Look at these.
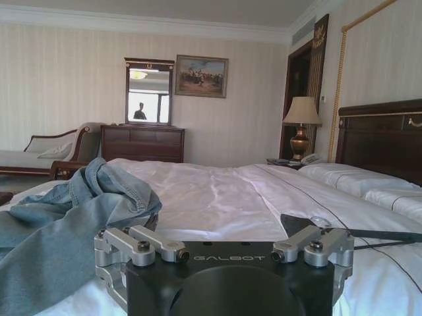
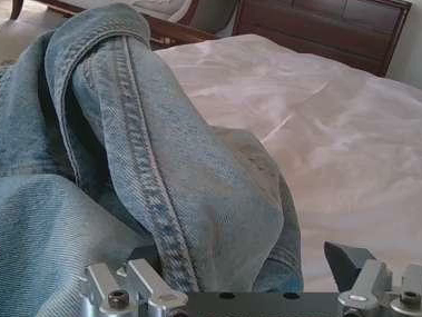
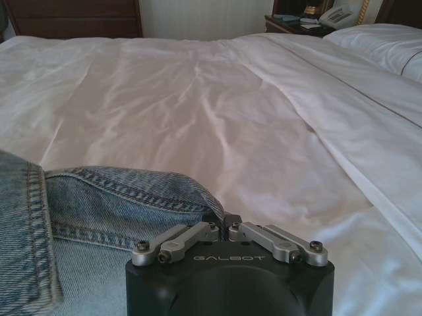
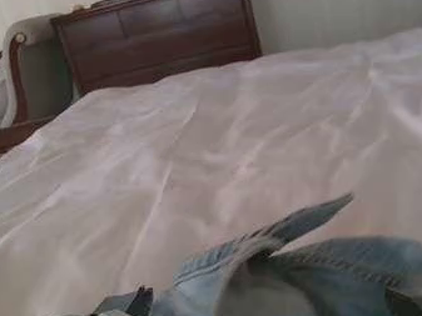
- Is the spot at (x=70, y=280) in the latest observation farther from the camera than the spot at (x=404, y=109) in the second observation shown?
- No
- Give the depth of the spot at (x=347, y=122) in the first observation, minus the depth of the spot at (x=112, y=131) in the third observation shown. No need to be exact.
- 1.8 m
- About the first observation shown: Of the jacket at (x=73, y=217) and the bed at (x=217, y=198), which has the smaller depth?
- The jacket
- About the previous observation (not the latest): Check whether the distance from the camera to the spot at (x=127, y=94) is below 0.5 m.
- No
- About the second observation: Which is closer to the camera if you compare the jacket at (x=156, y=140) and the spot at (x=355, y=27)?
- The jacket at (x=156, y=140)
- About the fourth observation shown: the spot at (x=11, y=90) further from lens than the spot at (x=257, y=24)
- No
